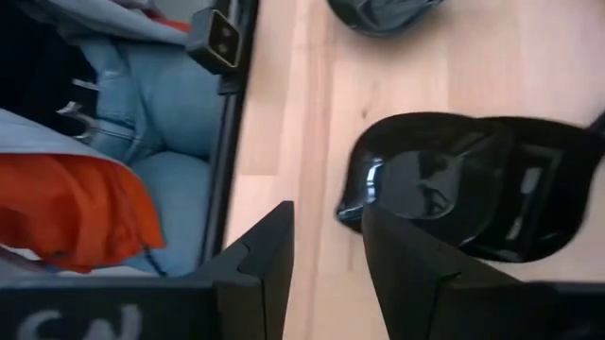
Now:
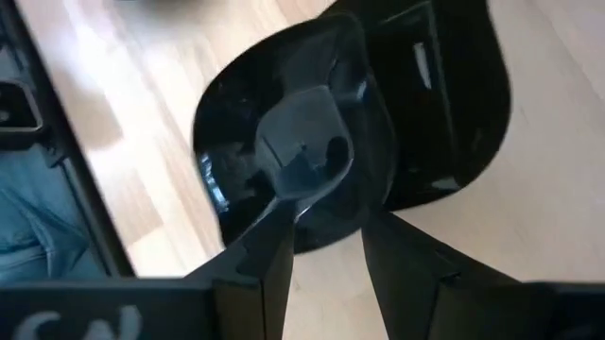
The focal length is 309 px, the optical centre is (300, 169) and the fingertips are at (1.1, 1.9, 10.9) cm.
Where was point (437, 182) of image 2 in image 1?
[502, 251]
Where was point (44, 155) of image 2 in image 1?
[219, 84]
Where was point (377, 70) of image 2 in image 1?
[506, 171]
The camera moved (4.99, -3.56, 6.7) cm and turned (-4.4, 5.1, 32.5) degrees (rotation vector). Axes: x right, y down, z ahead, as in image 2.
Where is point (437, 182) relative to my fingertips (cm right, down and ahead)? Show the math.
In image 1: (502, 251)
Lens distortion: small
With the camera's turn undone = (502, 251) rotated by (4.4, -5.1, -32.5) degrees = (471, 117)
Parallax in y = 117 - 182 = -65 px
Pixels from centre = 117 - 169 = -52 px
Depth = (focal length * move down - pixels from centre * move ahead) / parallax = (309 * (-3.56) - (-52) * 6.7) / (-65) = (-1100.04 - (-348.4)) / (-65) = -751.64 / (-65) = 11.6 cm
Right of the camera = (x - centre x) * depth / focal length = (437 - 300) * 11.6 / 309 = 5.1 cm
Down from the camera = (y - centre y) * depth / focal length = (182 - 169) * 11.6 / 309 = 0.5 cm
From the fingertips = (right, down, depth) - fingertips = (5.1, 0.5, 11.6) - (1.1, 1.9, 10.9) = (4.0, -1.4, 0.7) cm
Would the fingertips close on that exact spot? maybe
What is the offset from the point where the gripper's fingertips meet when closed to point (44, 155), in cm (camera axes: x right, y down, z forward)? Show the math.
In image 1: (219, 84)
Lens distortion: small
With the camera's turn undone = (219, 84) rotated by (4.4, -5.1, -32.5) degrees = (147, 124)
Parallax in x = 147 - 44 = 103 px
Pixels from centre = 147 - 300 = -153 px
Depth = (focal length * move right - pixels from centre * move ahead) / parallax = (309 * 4.99 - (-153) * 6.7) / 103 = (1541.91 - (-1025.1)) / 103 = 2567.01 / 103 = 24.9 cm
Right of the camera: about -20.9 cm
Down from the camera: about -1.2 cm
From the fingertips = (right, down, depth) - fingertips = (-20.9, -1.2, 24.9) - (1.1, 1.9, 10.9) = (-22.0, -3.1, 14.0) cm
Would the fingertips close on that exact spot? no
